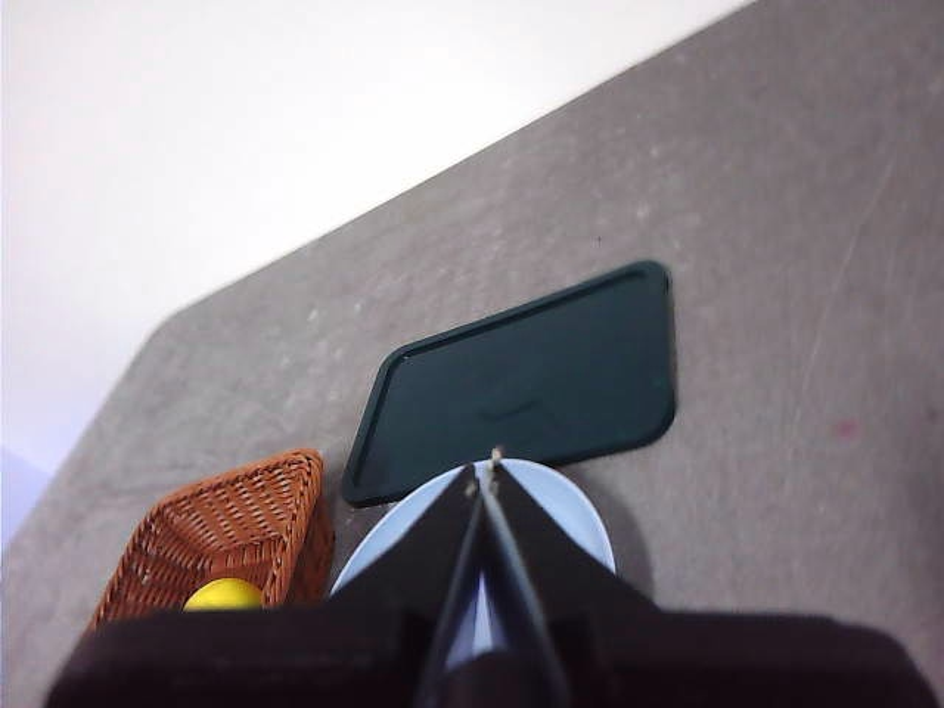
If you swept your gaze across the photo from one side edge to the other, which edge, right or left, should you start from to reach the bright yellow lemon at pixel (x=226, y=593) as early as possible?
Answer:
Left
Is there more horizontal room between the bright yellow lemon at pixel (x=226, y=593) and the left edge of the photo than between it and the right edge?
Answer:
No
